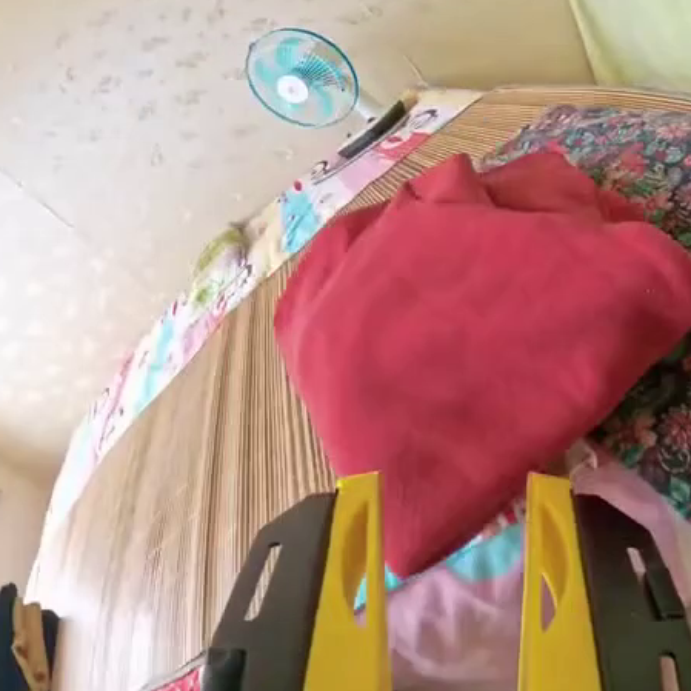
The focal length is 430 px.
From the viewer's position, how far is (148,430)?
1130 mm

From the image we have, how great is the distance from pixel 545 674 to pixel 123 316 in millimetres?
2211

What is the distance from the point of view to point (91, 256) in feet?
6.017

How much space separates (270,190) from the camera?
71.44 inches

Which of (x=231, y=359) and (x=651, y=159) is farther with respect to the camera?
(x=231, y=359)

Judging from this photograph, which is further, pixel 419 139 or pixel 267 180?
pixel 267 180

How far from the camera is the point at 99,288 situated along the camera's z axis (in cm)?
190.2

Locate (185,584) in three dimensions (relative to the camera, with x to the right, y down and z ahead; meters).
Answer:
(-0.247, 0.317, 0.542)

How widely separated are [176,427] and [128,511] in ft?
0.733

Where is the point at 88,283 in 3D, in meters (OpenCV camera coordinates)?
(-1.166, -0.345, 1.884)

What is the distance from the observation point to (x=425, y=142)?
104.1cm

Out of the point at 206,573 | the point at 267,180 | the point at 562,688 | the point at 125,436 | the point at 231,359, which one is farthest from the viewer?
the point at 267,180

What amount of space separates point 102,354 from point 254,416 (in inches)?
67.50

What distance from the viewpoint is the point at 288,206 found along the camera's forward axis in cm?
160.7

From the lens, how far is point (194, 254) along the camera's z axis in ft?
6.242

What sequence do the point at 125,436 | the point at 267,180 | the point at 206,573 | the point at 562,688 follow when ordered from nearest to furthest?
the point at 562,688, the point at 206,573, the point at 125,436, the point at 267,180

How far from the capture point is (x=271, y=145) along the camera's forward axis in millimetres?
1727

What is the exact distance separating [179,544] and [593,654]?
2.305 ft

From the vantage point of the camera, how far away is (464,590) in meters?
0.277

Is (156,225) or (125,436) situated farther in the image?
(156,225)

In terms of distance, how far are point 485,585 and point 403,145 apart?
113.6cm

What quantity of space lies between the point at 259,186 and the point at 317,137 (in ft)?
0.981

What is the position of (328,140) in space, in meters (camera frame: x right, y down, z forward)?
(-0.097, -0.826, 1.728)
